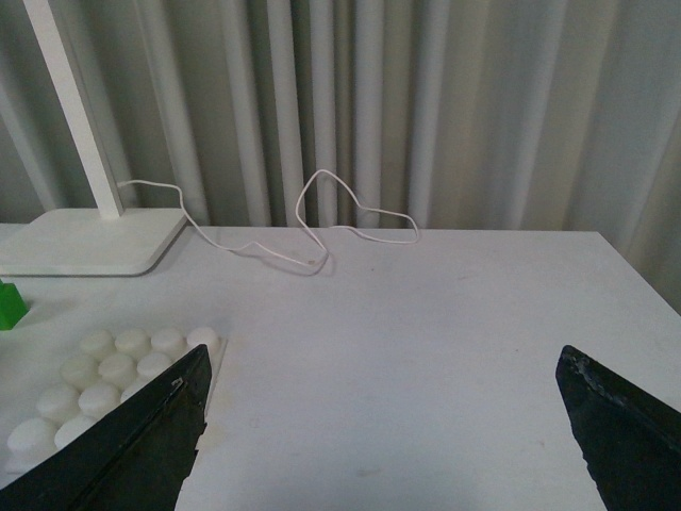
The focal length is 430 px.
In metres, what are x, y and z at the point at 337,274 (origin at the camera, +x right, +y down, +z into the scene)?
(-0.004, 0.016, 0.494)

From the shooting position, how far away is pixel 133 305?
0.446 m

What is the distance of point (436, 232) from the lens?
1.898 feet

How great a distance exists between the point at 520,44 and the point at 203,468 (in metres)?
0.559

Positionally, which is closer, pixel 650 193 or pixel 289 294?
pixel 289 294

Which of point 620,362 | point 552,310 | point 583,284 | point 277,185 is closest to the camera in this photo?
point 620,362

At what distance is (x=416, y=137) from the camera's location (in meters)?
0.556

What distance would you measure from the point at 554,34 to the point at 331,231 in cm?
35.6

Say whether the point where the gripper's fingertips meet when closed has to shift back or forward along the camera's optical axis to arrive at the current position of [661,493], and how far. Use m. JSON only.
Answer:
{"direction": "back", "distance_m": 0.028}

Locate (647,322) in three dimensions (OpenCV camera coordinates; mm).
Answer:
(303, 61, 414)

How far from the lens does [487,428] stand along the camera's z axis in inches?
12.37

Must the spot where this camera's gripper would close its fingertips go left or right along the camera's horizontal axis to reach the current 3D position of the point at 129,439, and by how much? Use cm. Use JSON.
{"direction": "left", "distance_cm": 4.2}

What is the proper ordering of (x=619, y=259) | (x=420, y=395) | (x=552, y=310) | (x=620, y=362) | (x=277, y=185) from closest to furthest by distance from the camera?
(x=420, y=395) < (x=620, y=362) < (x=552, y=310) < (x=619, y=259) < (x=277, y=185)

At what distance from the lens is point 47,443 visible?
0.281m

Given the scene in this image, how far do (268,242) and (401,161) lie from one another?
0.215 metres

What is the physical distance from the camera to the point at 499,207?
619 mm

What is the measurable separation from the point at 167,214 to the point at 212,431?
0.368m

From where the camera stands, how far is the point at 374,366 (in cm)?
36.9

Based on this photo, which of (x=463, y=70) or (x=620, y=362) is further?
(x=463, y=70)

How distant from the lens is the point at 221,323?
421mm

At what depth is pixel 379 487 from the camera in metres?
0.277

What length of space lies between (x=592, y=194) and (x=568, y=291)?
0.228 metres

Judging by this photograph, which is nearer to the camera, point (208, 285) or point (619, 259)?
point (208, 285)

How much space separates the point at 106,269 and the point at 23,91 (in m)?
0.298

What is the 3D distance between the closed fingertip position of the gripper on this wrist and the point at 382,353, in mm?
289

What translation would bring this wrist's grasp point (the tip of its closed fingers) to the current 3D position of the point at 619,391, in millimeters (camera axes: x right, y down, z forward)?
(46, 3, -19)

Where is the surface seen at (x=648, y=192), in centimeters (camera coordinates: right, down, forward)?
(40.3, -9.0, 54.9)
